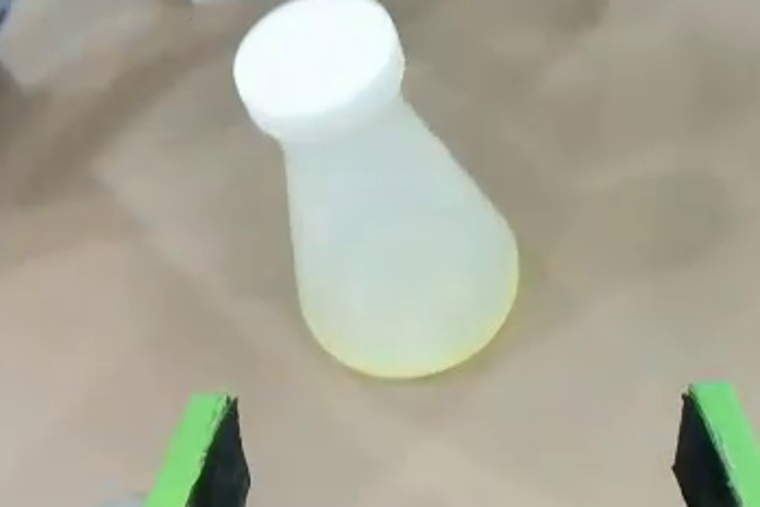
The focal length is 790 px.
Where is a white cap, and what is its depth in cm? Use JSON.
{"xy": [321, 64], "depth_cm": 23.2}
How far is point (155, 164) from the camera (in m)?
0.439
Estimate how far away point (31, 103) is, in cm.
48.7
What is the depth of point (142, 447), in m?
0.343
